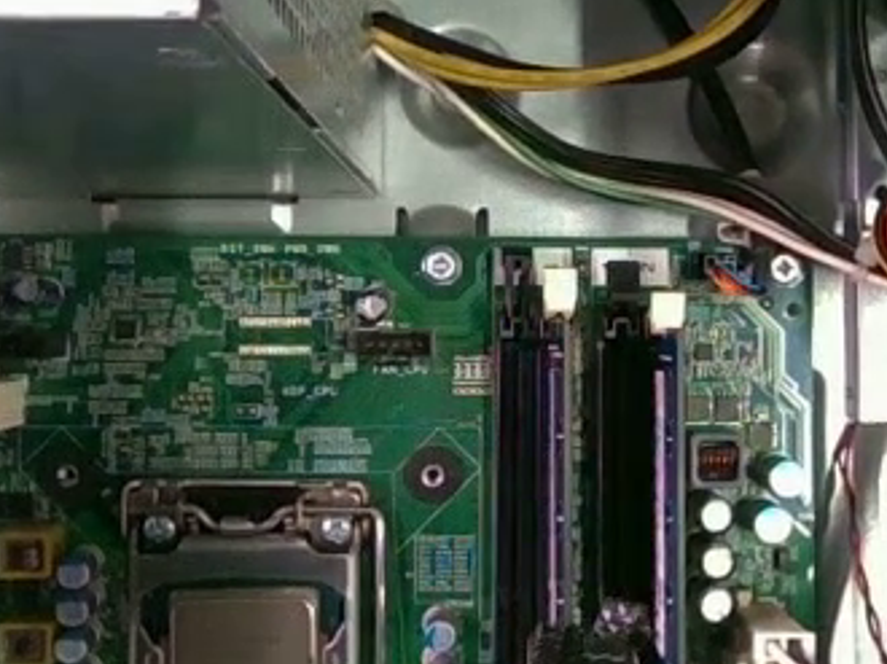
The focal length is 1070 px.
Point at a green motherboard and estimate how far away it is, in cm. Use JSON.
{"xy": [65, 530], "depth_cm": 21.8}
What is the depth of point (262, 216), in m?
0.227
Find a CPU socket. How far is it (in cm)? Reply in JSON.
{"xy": [256, 598], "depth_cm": 21.4}
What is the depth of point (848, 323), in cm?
23.5
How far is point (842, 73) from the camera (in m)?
0.240
